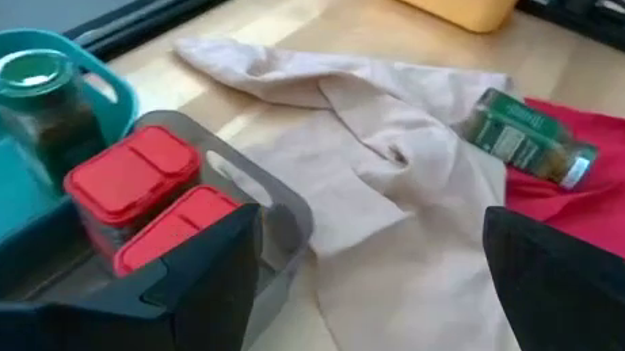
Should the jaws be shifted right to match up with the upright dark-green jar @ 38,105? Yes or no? No.
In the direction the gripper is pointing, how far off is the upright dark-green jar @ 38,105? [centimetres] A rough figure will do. Estimated 15 cm.
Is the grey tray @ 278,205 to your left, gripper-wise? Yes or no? Yes.
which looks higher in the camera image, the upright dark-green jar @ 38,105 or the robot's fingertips The upright dark-green jar @ 38,105 is higher in the camera image.
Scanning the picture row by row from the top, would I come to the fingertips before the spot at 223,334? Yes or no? Yes.
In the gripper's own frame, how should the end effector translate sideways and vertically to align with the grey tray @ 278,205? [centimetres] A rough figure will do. Shift 4 cm left and 7 cm down.
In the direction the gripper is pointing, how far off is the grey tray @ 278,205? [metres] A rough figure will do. 0.14 m from the fingertips.
